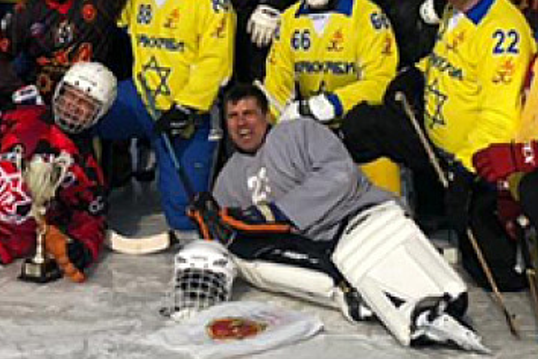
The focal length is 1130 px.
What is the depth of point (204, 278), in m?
3.97
